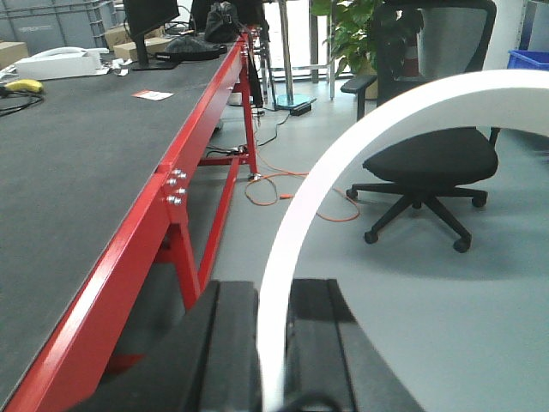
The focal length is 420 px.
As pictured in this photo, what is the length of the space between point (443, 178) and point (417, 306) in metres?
0.50

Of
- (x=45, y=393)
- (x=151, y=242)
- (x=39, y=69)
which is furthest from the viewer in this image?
(x=39, y=69)

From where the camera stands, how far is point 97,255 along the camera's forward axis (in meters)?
0.69

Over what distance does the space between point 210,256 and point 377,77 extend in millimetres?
1043

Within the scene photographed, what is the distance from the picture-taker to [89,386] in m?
0.55

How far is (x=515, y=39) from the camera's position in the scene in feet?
8.96

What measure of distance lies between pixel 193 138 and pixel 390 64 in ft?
4.01

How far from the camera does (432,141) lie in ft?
6.03

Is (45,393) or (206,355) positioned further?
(45,393)

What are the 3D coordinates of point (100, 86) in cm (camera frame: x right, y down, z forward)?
(-64.2, -39.2, 165.9)

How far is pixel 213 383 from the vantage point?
7.5 centimetres

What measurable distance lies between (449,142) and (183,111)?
1.17m

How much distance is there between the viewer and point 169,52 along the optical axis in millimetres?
1855

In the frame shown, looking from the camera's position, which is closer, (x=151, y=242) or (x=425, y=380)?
(x=151, y=242)

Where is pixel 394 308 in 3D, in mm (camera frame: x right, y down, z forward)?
(484, 457, 1578)

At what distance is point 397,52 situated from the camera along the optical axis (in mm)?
1955

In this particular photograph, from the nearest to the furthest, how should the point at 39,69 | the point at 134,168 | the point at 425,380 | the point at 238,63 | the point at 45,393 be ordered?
the point at 45,393, the point at 134,168, the point at 425,380, the point at 39,69, the point at 238,63

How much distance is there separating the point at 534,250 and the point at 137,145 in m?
1.67

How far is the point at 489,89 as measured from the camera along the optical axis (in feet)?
0.35

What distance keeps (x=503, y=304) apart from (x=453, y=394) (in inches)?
18.23

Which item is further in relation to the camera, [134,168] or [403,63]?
[403,63]

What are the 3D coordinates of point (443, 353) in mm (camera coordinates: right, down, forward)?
(588, 550, 1394)

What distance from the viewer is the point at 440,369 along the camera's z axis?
4.409 ft
